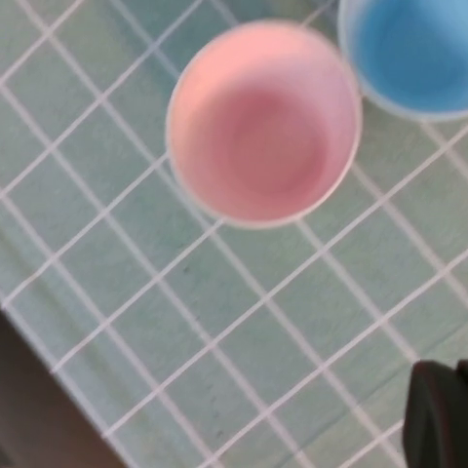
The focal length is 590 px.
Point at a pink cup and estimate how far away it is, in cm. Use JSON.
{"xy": [263, 121], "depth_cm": 32.1}
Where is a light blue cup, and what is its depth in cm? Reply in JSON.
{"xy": [437, 54], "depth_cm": 30.6}
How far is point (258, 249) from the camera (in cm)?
33.0
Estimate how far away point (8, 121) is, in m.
0.35
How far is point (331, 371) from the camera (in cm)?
32.6
